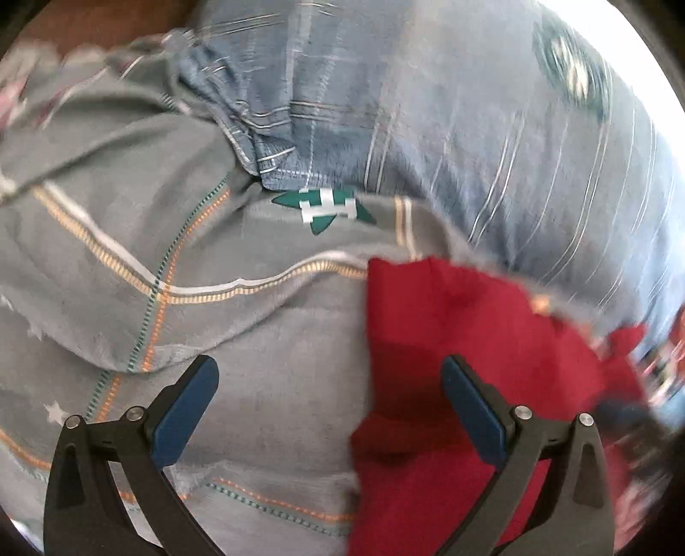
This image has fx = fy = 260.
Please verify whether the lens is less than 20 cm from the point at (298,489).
Yes.
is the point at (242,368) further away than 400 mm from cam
No.
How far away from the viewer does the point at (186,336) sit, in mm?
154
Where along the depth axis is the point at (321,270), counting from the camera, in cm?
20.1
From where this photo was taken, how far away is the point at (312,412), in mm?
141
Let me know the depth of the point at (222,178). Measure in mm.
223
